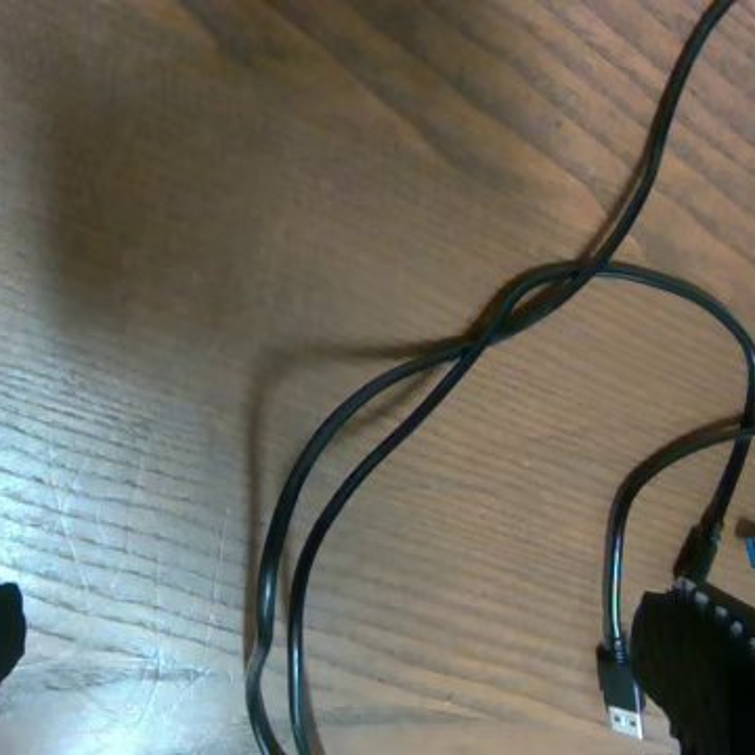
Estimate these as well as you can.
Is the small plug at column 623, row 699 less than 300 millimeters away from the gripper tips or not? Reply YES or NO.
YES
